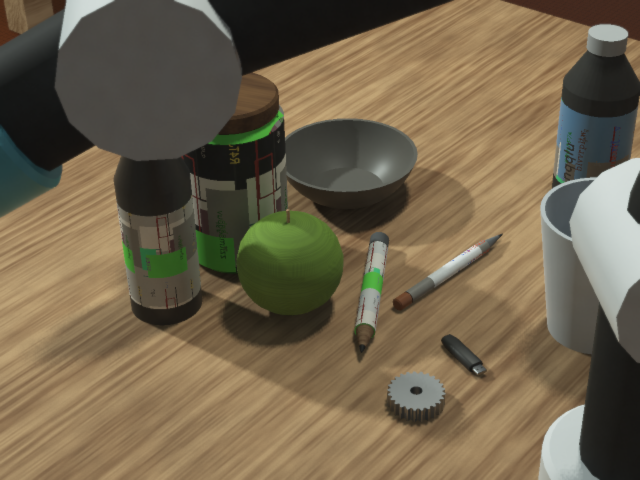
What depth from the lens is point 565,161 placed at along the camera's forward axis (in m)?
0.976

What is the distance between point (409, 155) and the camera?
100.2 cm

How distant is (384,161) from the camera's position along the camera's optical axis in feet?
3.371

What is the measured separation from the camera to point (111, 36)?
0.492m

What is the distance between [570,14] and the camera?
2.931 meters

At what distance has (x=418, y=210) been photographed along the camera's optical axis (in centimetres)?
98.9

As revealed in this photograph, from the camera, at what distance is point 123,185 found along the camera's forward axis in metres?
0.814

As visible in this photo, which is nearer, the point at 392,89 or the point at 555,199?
the point at 555,199

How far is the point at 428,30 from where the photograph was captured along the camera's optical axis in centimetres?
126.5

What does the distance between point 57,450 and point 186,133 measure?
32.8 cm

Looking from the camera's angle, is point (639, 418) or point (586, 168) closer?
point (639, 418)

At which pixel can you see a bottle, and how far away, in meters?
(159,239), 0.830 meters

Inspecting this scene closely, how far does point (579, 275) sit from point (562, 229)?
63 mm

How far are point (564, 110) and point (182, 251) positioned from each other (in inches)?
13.00

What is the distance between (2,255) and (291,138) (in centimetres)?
25.5

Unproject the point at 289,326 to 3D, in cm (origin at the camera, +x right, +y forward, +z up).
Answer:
(-2.2, 86.9, -6.2)

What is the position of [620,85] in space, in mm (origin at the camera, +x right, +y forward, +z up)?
(231, 929, 119)

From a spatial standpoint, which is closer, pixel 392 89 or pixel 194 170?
pixel 194 170
